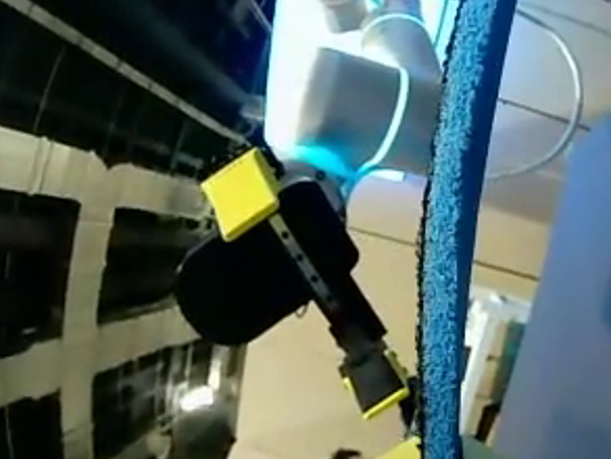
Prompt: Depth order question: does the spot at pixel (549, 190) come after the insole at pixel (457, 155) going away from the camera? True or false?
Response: true

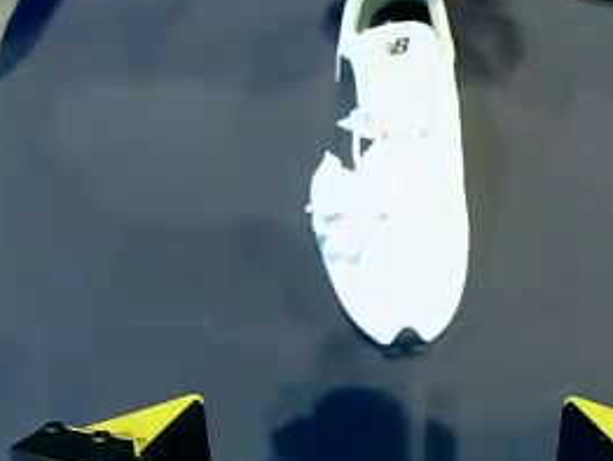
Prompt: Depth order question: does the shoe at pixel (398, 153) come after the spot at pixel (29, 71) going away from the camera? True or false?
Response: false

